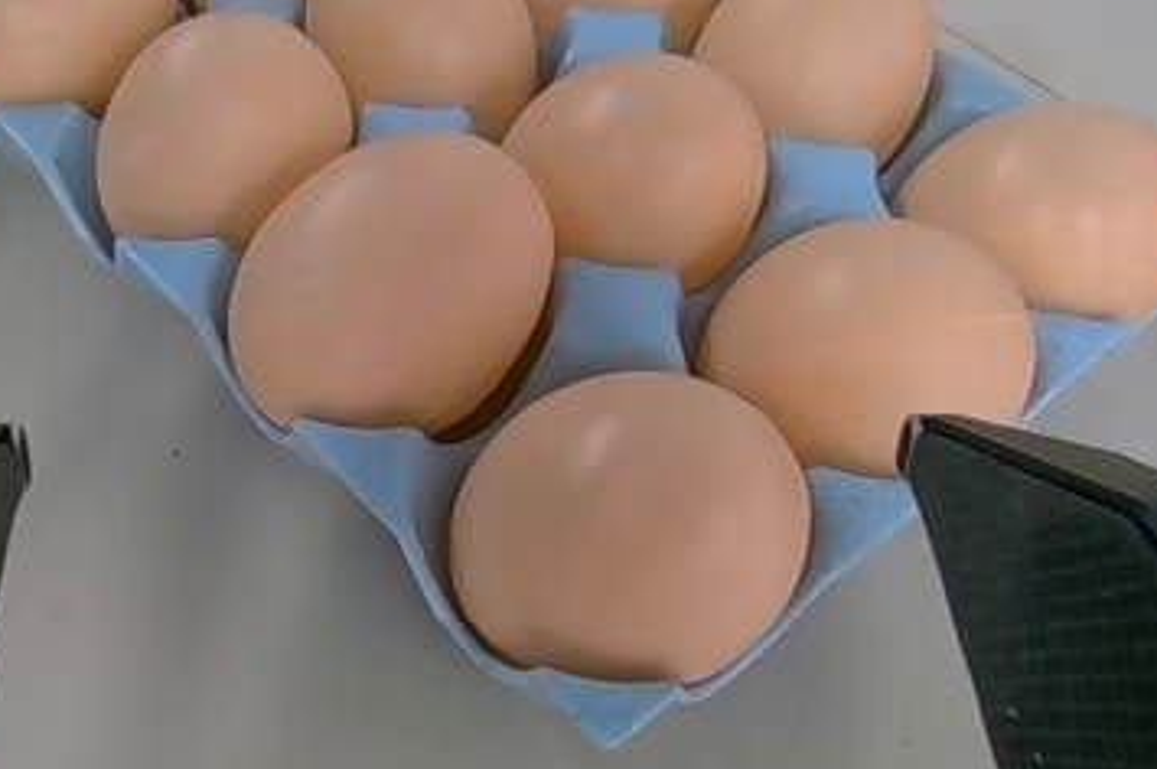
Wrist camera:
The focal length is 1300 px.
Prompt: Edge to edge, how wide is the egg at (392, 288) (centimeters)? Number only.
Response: 4.3

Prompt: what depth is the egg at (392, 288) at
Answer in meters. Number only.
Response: 0.176

